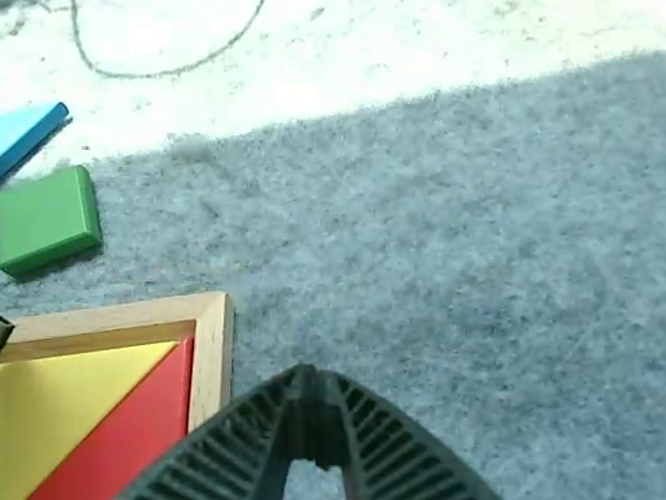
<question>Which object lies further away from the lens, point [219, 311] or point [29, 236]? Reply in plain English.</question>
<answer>Of point [219, 311] and point [29, 236], the one farther from the camera is point [29, 236].</answer>
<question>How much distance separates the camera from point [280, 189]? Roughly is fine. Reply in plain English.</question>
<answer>Point [280, 189] lies at roughly 22 centimetres from the camera.</answer>
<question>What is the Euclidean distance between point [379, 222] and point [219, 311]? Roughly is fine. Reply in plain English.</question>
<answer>Measured point to point, point [379, 222] and point [219, 311] are 6 centimetres apart.</answer>
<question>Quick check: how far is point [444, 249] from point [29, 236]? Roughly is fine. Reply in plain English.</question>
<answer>A straight line from point [444, 249] to point [29, 236] would be 15 centimetres long.</answer>
